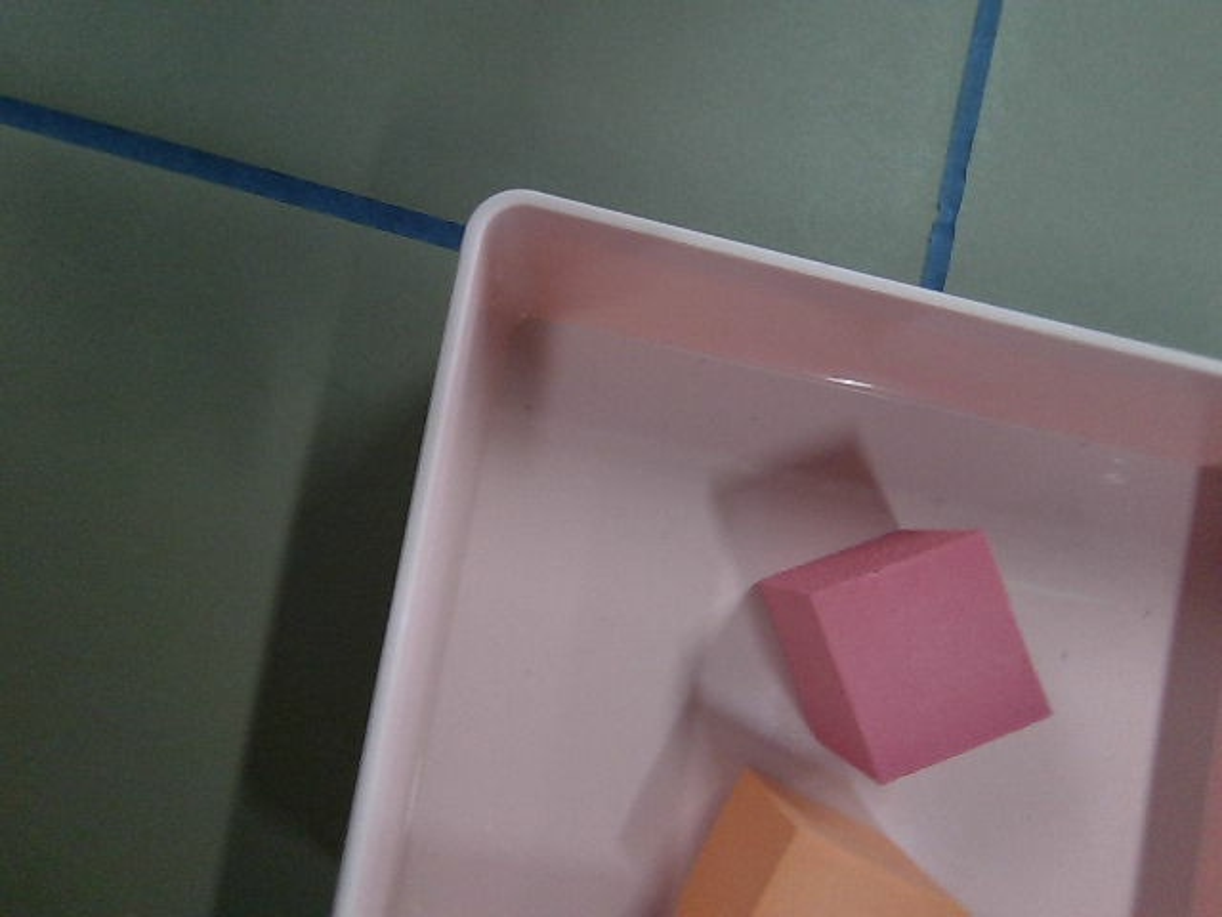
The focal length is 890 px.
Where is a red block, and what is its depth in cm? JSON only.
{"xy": [902, 640], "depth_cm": 27.8}
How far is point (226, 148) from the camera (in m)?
0.320
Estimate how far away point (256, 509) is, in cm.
31.6
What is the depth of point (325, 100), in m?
0.324
